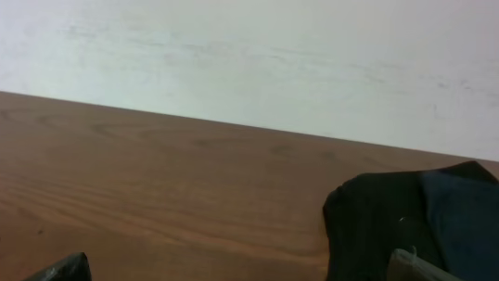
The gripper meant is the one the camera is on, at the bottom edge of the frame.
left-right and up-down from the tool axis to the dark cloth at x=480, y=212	259mm to the right, 105mm down
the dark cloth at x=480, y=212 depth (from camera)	316mm
